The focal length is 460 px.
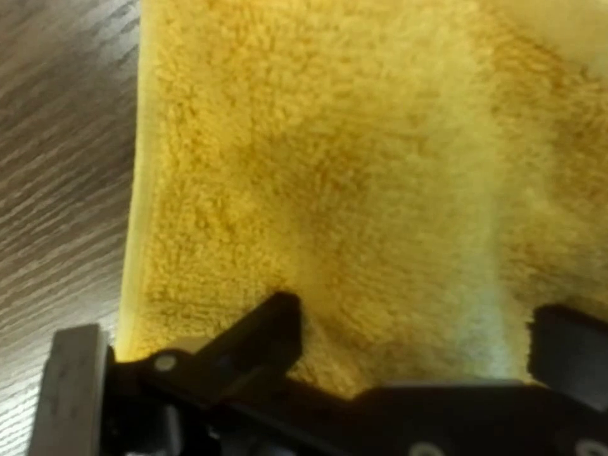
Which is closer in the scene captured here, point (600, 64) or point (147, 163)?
point (600, 64)

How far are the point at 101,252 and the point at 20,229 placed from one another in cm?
2.6

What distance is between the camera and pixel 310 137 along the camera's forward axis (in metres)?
0.121

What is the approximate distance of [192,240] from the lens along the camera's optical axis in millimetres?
135

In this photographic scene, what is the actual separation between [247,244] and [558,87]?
0.297 ft

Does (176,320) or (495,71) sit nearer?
(495,71)

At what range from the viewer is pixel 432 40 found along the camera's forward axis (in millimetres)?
110

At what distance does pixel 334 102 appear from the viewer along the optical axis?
0.117m

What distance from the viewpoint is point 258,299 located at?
0.139m

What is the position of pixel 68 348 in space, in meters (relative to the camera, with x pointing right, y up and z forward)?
(-0.051, -0.026, 0.104)

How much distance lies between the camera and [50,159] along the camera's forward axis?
13.9cm

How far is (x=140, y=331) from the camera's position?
145 mm

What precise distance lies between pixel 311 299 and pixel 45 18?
0.104 meters

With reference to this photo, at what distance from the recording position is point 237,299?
0.140 meters

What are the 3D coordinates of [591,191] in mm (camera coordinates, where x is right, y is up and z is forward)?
(73, 9, 116)

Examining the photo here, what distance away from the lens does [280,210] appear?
13.2 cm

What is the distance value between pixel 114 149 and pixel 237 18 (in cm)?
5.1

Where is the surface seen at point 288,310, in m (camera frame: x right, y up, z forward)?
(-0.004, -0.023, 0.132)

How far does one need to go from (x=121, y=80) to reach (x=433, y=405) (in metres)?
0.111

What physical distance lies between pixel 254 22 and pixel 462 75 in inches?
2.06
